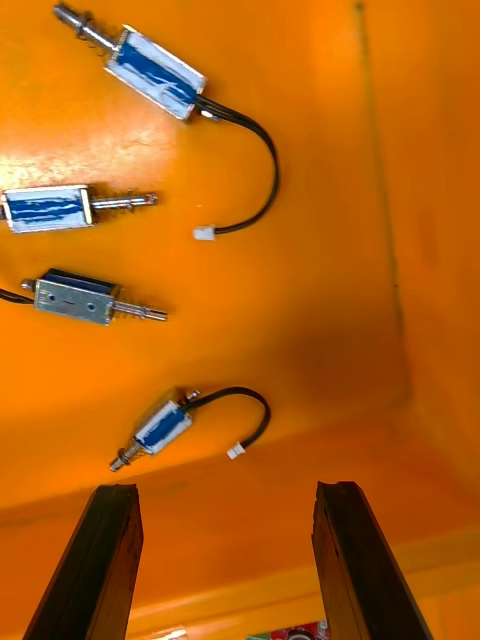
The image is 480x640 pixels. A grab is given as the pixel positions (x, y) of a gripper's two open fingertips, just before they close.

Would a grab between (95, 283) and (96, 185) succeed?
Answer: No

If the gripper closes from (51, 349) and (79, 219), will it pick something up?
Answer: No

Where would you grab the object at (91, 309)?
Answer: [[101, 336], [115, 259]]

